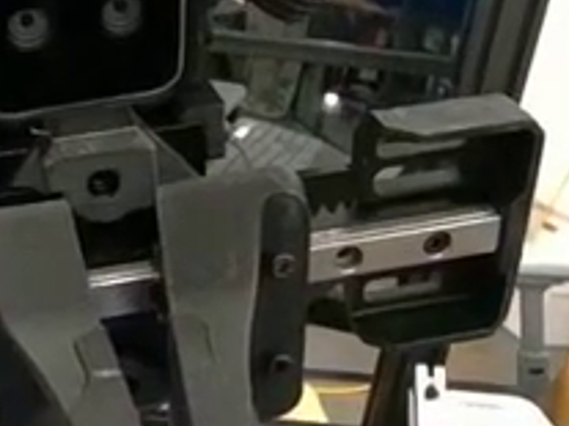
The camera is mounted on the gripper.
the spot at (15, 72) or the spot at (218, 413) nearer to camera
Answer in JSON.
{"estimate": "spot at (218, 413)"}

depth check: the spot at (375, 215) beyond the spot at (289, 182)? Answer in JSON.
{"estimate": true}

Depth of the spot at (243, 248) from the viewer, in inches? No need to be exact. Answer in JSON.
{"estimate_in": 7}

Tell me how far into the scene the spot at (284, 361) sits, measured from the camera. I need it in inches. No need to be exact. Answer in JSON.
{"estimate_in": 7}

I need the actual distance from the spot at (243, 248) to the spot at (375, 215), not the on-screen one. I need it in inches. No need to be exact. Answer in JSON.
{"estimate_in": 2}

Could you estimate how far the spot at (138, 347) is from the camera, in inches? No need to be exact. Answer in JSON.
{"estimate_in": 7}

